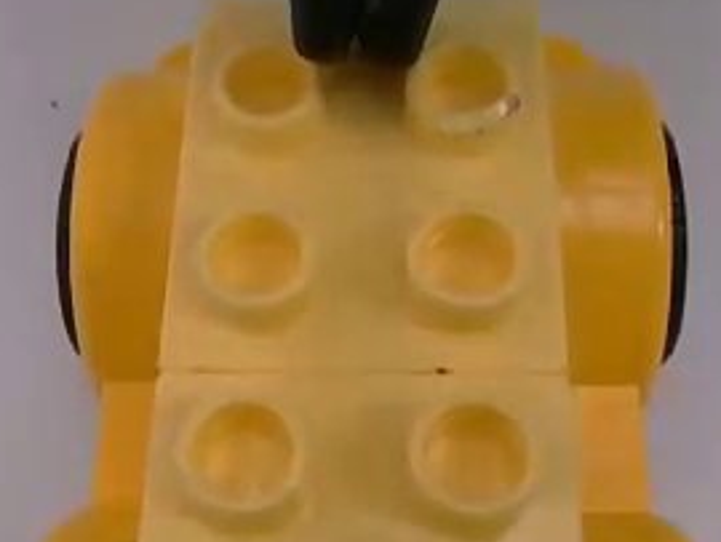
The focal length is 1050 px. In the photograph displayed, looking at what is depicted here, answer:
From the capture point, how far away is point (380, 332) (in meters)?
0.08

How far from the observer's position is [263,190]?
0.09 metres

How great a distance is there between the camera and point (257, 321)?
83 millimetres

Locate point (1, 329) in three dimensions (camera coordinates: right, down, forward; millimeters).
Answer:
(-43, 7, 123)

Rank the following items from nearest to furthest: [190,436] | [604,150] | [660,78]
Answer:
[190,436] < [604,150] < [660,78]

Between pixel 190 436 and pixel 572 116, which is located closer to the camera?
pixel 190 436

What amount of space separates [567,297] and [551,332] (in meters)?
0.01

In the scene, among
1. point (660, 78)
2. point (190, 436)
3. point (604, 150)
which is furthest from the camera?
point (660, 78)

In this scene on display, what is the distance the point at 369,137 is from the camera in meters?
0.09

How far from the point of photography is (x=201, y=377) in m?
0.08

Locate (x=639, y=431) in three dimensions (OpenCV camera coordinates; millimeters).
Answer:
(27, 15, 100)

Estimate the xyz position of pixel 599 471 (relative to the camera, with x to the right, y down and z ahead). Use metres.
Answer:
(0.022, 0.019, 0.097)

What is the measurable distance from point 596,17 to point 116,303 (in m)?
0.08

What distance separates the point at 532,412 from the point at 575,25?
0.255 ft

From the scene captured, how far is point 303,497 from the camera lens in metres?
0.08

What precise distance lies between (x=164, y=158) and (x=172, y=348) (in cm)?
2.4

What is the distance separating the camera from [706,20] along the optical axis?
0.14 metres

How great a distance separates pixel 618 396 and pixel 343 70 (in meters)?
0.04

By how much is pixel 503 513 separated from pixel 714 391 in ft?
0.17

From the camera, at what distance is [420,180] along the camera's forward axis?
8.7 cm

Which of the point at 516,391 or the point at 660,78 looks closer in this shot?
the point at 516,391

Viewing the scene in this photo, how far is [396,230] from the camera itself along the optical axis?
0.09 metres

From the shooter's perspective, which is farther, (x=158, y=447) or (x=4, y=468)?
(x=4, y=468)
